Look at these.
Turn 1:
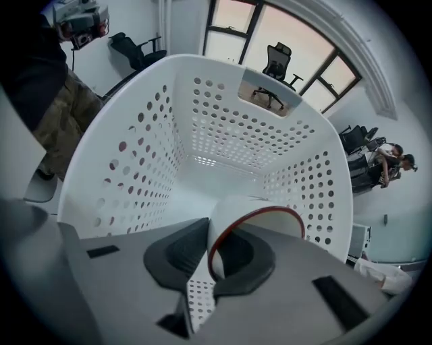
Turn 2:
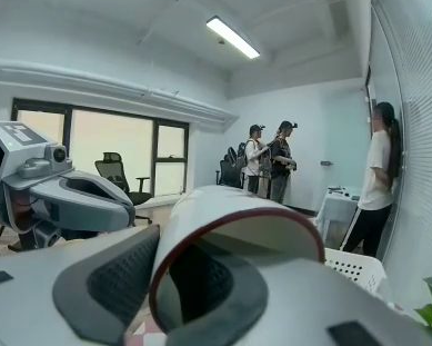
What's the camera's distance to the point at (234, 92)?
Looks like 426 cm.

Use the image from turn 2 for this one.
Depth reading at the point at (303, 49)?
About 303 cm.

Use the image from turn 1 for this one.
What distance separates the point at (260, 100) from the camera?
Looks like 164 cm.

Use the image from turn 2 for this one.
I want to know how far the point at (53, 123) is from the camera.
Depth: 179 cm.

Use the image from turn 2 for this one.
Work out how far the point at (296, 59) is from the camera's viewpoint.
That's 319 cm.

